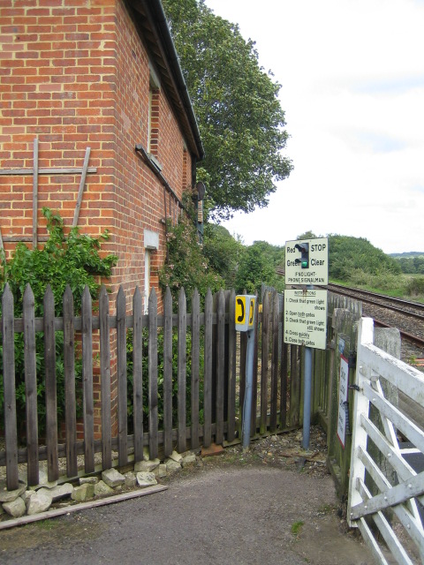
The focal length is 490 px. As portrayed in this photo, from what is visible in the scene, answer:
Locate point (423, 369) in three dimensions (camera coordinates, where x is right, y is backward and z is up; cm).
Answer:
(356, -830, -147)

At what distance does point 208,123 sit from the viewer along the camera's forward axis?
79.3 ft

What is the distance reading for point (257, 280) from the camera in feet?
58.4

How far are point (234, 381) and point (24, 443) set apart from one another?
212cm

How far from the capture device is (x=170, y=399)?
4.73m

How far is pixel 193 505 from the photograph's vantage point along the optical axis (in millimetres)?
3854

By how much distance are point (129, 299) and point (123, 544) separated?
10.3ft

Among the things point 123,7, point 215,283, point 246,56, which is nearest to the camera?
point 123,7

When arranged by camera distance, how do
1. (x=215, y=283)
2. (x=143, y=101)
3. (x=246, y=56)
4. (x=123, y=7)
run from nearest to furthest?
(x=123, y=7), (x=143, y=101), (x=215, y=283), (x=246, y=56)

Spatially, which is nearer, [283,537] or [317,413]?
[283,537]

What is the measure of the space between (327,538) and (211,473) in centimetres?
149

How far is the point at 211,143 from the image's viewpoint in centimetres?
2272

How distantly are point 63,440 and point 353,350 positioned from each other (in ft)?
9.72

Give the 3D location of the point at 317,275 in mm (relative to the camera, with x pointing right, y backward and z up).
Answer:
(1053, -4918, 66)

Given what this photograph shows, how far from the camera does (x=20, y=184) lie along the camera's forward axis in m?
4.96

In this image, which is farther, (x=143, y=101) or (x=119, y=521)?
(x=143, y=101)

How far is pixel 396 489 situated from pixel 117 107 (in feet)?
14.2

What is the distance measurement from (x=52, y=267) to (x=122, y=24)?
8.90 ft

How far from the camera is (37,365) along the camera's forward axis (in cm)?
421

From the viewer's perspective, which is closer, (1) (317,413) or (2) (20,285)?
(2) (20,285)

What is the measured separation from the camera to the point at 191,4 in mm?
23844

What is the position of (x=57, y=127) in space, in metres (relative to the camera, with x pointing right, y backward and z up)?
(-1.55, -4.97, 1.56)

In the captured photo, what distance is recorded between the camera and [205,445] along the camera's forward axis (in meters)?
5.00
